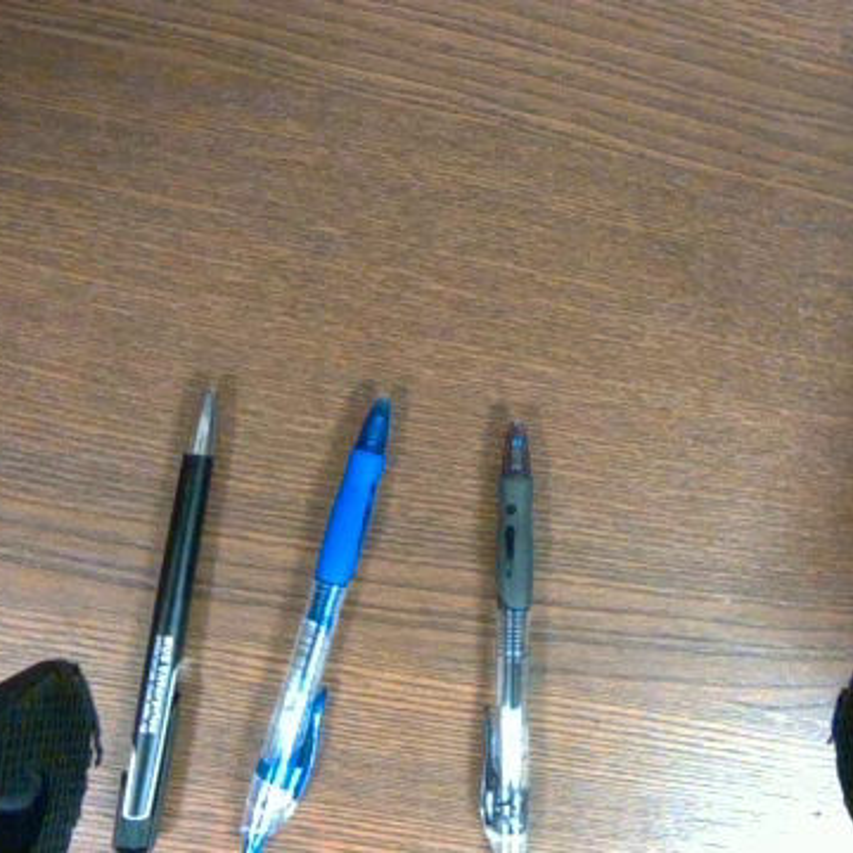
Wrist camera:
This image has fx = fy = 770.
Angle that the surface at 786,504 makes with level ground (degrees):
0 degrees
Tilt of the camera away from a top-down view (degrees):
3 degrees
